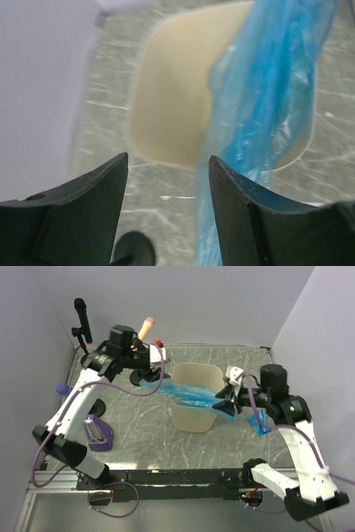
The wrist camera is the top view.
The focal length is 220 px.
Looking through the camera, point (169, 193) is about 0.504 metres away.
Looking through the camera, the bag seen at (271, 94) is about 0.208 metres away.
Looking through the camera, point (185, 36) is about 0.310 metres away.
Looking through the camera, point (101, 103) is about 0.653 metres away.
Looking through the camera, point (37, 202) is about 0.068 metres away.
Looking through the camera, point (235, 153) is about 0.201 metres away.
